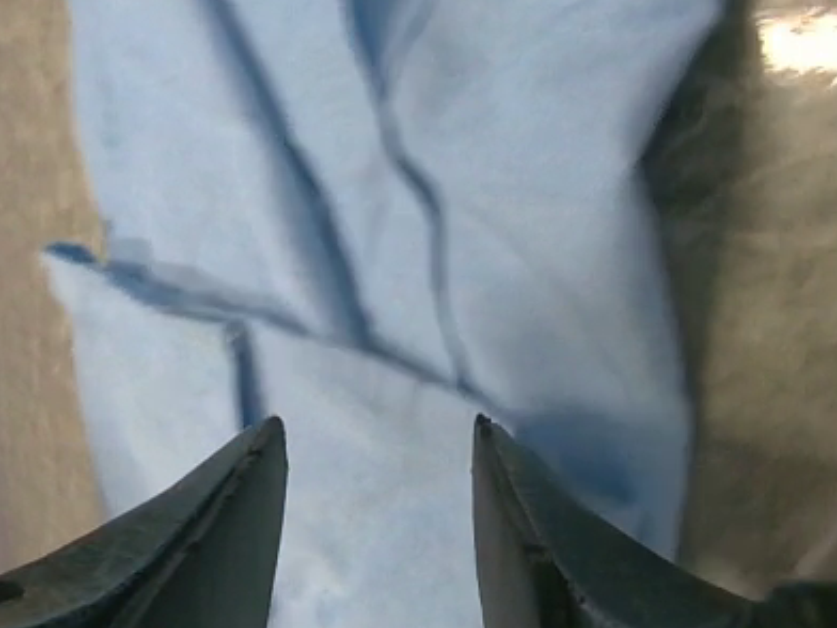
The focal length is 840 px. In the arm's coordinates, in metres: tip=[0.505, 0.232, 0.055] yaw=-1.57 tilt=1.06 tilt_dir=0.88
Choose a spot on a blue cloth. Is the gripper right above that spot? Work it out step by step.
Blue cloth: pixel (381, 56)
Where the gripper would land: (485, 408)
Gap right in the picture ≈ -0.024 m
Gap up in the picture ≈ 0.066 m
Picture right, in the arm's axes = (cos(yaw), sin(yaw)) = (cos(-1.57), sin(-1.57)) = (0.001, -1.000)
Picture up, in the arm's axes = (-sin(yaw), cos(yaw)) = (1.000, 0.001)
Move = gap right × picture right + gap up × picture up = -0.024 × (0.001, -1.000) + 0.066 × (1.000, 0.001) = (0.066, 0.024) m
Goal = tip + move = (0.505, 0.232) + (0.066, 0.024) = (0.571, 0.256) m
Distance to move = √(0.066² + 0.024²) = 0.070 m
Lined up (within 0.02 m)? 0.070 ≥ 0.02, so no
